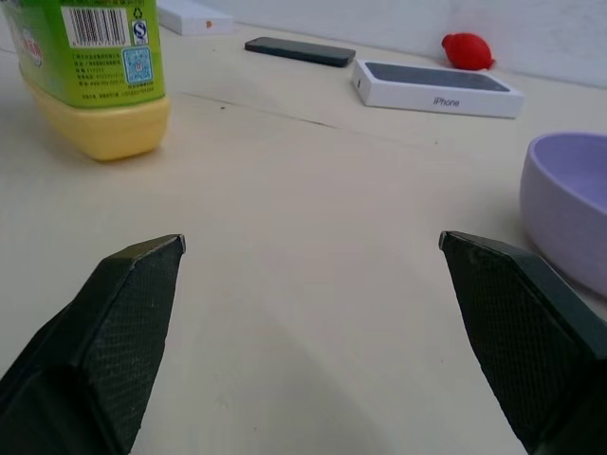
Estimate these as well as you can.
(1) How far off is the surface at <436, 119> from the surface at <285, 385> (cm)? Reply in plain English.
Solution: About 32.5 centimetres.
(2) Which one is deeper in the image, the surface at <436, 119> or the surface at <95, 28>? Reply in plain English.
Solution: The surface at <436, 119>, by depth.
(3) Compute the norm of the vector from the surface at <410, 116> to the surface at <255, 32>. Report lengths in cm. Reply in plain English.
Solution: It's about 38.3 centimetres.
(4) please estimate depth for the surface at <285, 385>
Report lengths in cm. Reply in plain English.
Solution: It's roughly 13.3 centimetres from the lens.
(5) Could you estimate how far the surface at <410, 116> is from the camera (cm)? Reply in plain English.
Solution: About 37.6 centimetres from the camera.
(6) From the camera, how far is the surface at <255, 32> (cm)? Reply in plain English.
Solution: Somewhere near 63.0 centimetres.
(7) Given the surface at <358, 408> and the surface at <450, 71>, return the one farther from the camera. Reply in plain English.
Solution: That would be the surface at <450, 71>.
